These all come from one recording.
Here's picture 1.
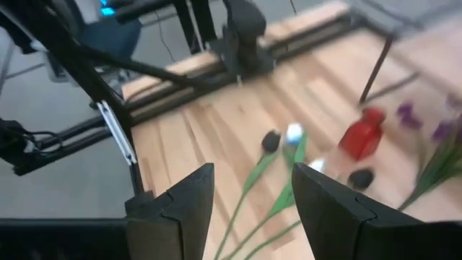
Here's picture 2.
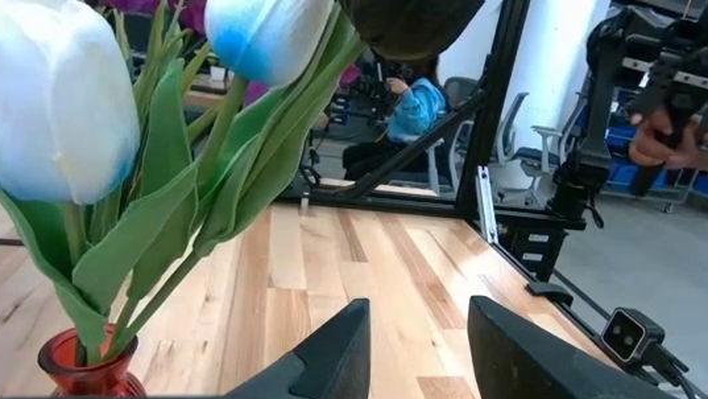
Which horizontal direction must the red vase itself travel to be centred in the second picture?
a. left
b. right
b
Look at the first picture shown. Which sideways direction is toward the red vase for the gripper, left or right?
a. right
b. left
a
